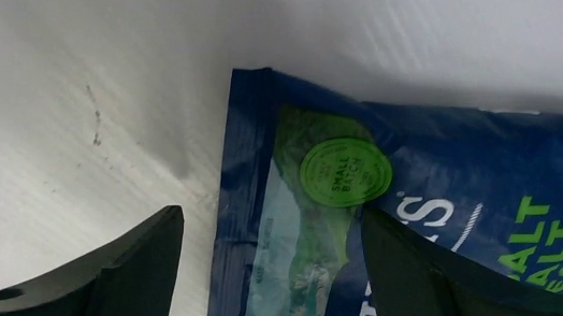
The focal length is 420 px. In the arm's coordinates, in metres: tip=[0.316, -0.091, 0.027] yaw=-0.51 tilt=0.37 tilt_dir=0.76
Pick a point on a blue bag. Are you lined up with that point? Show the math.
Blue bag: at (510, 191)
Spot straight below the gripper: (270, 216)
Offset right in the image ≈ 0.083 m
Offset up in the image ≈ 0.009 m
Image right, in the arm's axes = (cos(yaw), sin(yaw)) = (cos(-0.51), sin(-0.51)) = (0.873, -0.488)
Image up, in the arm's axes = (-sin(yaw), cos(yaw)) = (0.488, 0.873)
Move = offset right × image right + offset up × image up = 0.083 × (0.873, -0.488) + 0.009 × (0.488, 0.873) = (0.077, -0.033) m
New position = tip + move = (0.316, -0.091) + (0.077, -0.033) = (0.393, -0.124) m
Distance to move = √(0.077² + (-0.033)²) = 0.084 m
Lined up (within 0.02 m)? 0.084 ≥ 0.02, so no
